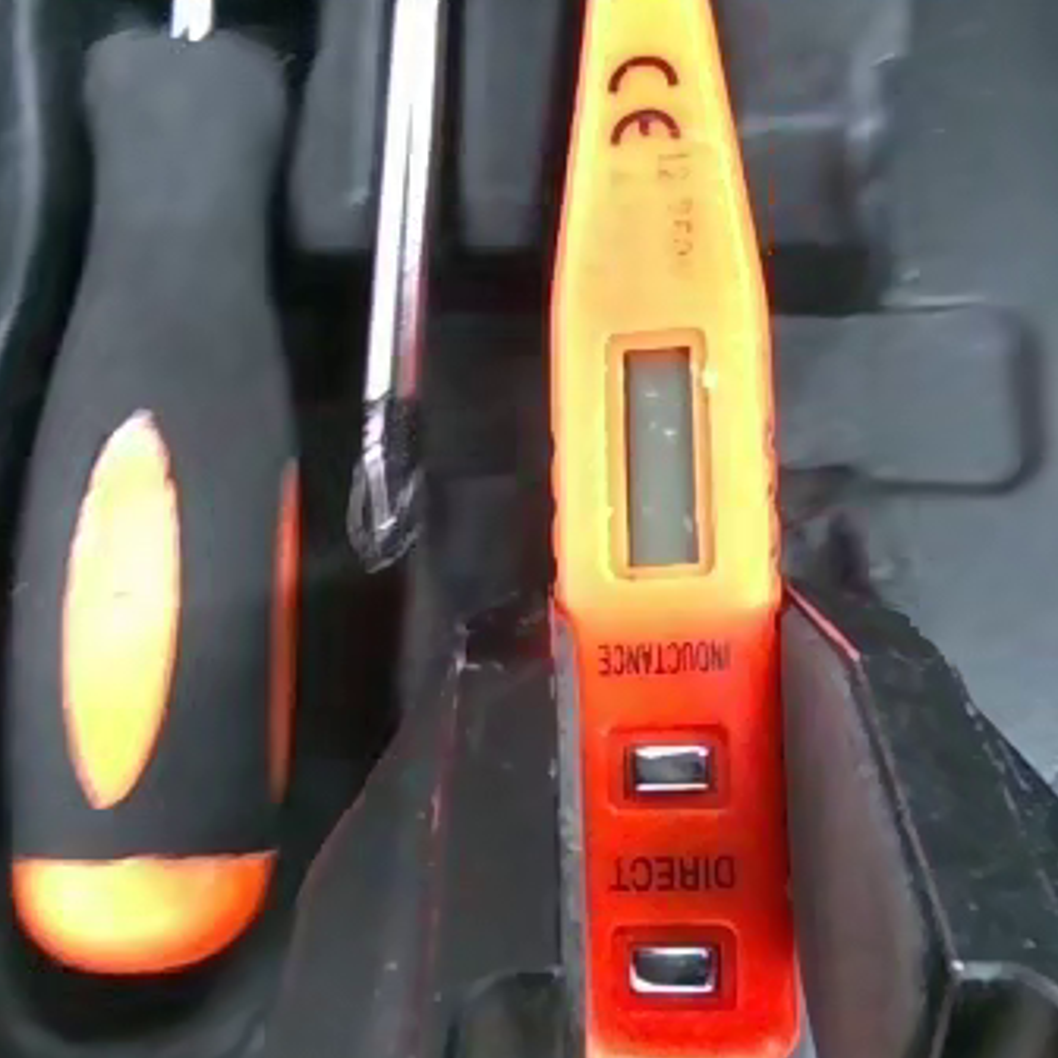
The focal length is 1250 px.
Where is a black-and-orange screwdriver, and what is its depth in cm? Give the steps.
Position in the image: (149, 716)
Edges: (56, 383), (289, 392)
Apparent size = sqrt((289 - 56)**2 + (392 - 383)**2) = 233 px
Real size ~ 1.9 cm
Depth = focal length * real size / apparent size = 1250 * 1.9 / 233 = 10.2 cm
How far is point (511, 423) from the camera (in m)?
0.113
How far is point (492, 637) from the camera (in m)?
0.089
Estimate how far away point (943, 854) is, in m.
0.065
